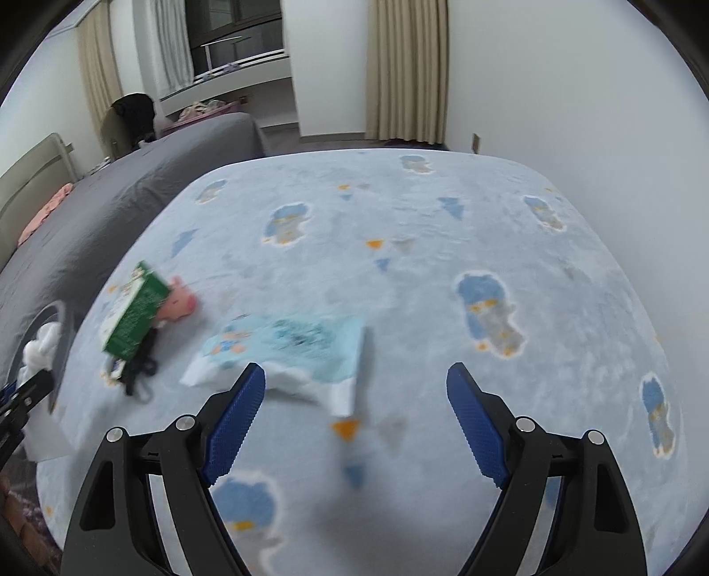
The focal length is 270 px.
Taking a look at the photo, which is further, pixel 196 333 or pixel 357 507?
pixel 196 333

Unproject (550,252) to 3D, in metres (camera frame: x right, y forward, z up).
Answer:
(0.217, 0.245, 0.056)

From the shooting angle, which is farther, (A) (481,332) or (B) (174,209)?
(B) (174,209)

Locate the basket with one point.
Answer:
(58, 310)

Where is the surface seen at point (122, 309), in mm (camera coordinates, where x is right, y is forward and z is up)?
(-184, 156, -5)

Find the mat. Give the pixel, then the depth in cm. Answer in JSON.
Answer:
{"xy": [421, 222], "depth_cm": 28.2}

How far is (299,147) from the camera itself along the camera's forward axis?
1.75 m

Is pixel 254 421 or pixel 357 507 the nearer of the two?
pixel 357 507

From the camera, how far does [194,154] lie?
0.68 metres

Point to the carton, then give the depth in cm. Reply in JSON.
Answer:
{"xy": [135, 310], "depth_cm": 16.1}

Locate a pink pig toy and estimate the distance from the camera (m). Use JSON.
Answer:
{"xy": [180, 304], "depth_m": 0.204}

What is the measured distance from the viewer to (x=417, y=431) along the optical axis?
14.8cm

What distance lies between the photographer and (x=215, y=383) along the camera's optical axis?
0.477 feet

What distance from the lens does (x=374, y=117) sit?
1521 mm

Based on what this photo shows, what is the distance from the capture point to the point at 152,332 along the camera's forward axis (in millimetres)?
190

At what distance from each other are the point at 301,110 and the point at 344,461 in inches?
84.63

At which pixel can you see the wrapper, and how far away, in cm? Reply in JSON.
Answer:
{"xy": [288, 350], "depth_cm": 15.0}

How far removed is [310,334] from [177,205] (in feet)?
1.31

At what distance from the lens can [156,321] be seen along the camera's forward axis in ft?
0.70

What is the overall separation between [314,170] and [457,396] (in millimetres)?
396

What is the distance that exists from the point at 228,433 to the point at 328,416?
9.1 centimetres

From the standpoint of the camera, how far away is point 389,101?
1.41 meters
